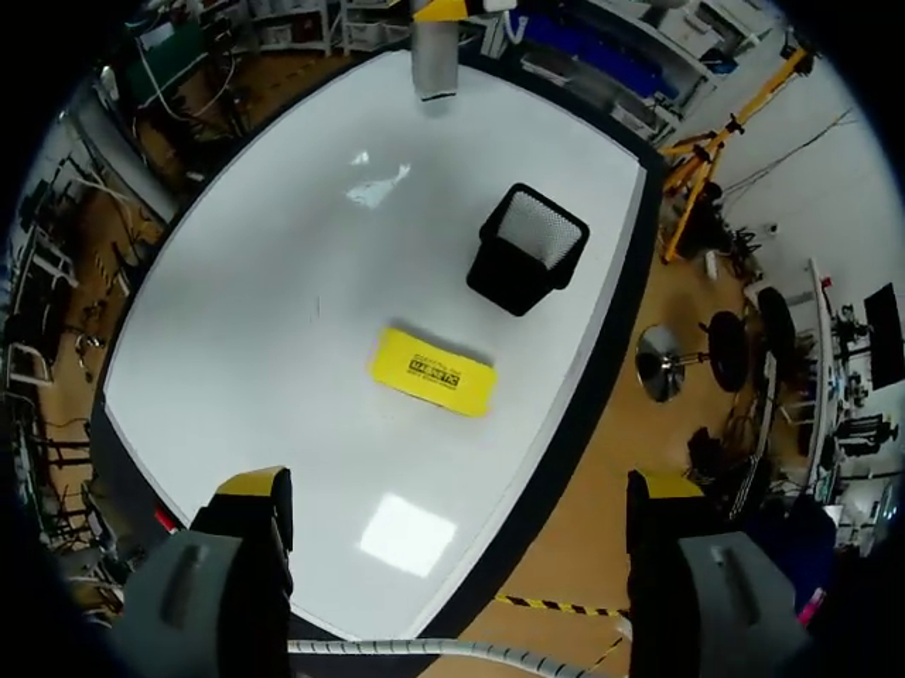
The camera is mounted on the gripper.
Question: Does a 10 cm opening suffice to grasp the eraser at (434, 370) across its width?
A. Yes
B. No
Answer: A

